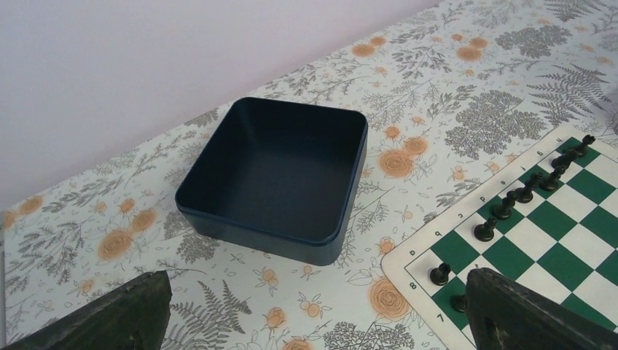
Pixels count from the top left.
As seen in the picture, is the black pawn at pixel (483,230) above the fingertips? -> yes
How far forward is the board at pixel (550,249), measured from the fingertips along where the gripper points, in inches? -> 7.6 inches
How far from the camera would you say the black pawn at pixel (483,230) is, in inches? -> 13.1 inches
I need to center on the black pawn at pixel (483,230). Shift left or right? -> right
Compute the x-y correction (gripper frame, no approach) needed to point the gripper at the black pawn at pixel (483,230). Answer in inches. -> 7.1 inches to the right and 4.9 inches down
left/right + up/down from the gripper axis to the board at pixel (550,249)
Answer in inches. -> 9.6 inches to the right and 5.4 inches down
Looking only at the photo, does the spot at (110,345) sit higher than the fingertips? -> no
